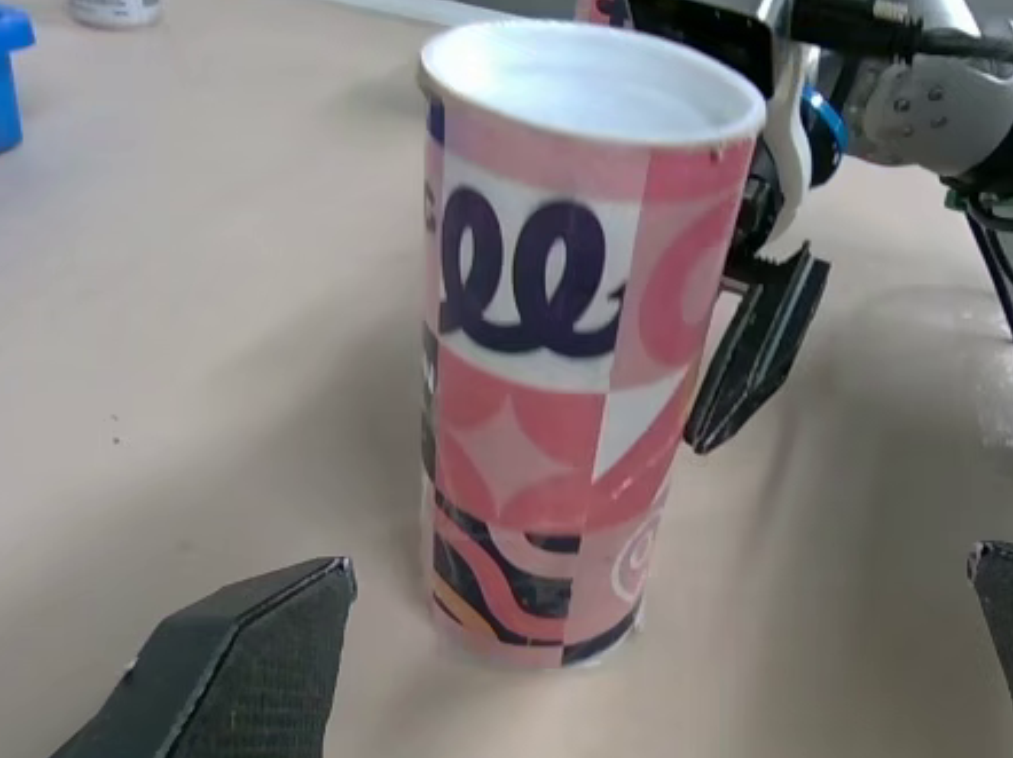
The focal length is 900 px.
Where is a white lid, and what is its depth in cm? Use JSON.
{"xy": [587, 81], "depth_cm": 19.3}
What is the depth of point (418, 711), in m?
0.228
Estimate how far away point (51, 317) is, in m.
0.339
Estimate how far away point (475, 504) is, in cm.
21.1
